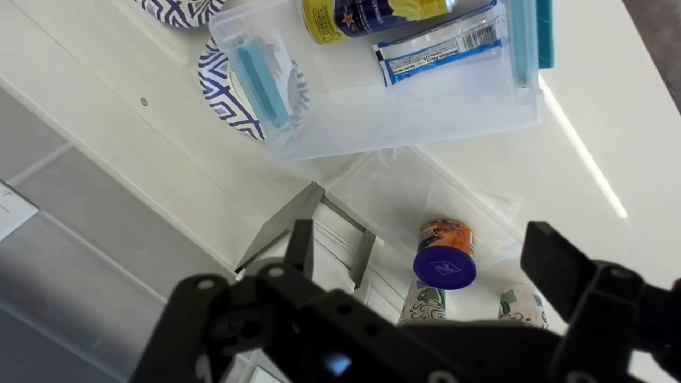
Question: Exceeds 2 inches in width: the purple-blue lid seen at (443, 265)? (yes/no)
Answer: yes

